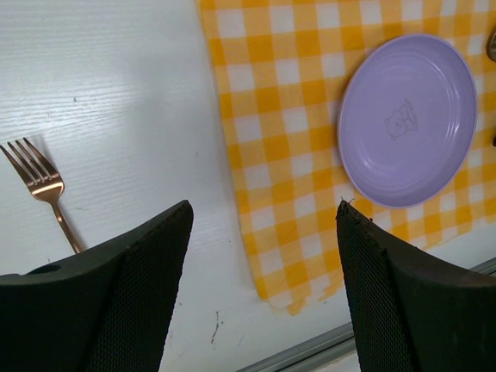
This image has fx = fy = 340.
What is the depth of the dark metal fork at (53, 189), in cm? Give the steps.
Real size ≈ 2.4 cm
Edge pixels: (39, 199), (63, 183)
Apparent size = √((63 − 39)² + (199 − 183)²) = 29 px
Depth = focal length × real size ÷ apparent size = 340 × 2.4 ÷ 29 = 28.1 cm
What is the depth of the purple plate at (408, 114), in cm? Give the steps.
Real size ≈ 19.6 cm
Edge pixels: (382, 204), (432, 36)
Apparent size = √((432 − 382)² + (204 − 36)²) = 175 px
Depth = focal length × real size ÷ apparent size = 340 × 19.6 ÷ 175 = 38.1 cm
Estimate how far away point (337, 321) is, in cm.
44.6
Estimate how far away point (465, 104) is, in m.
0.416
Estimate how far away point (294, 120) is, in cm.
35.8
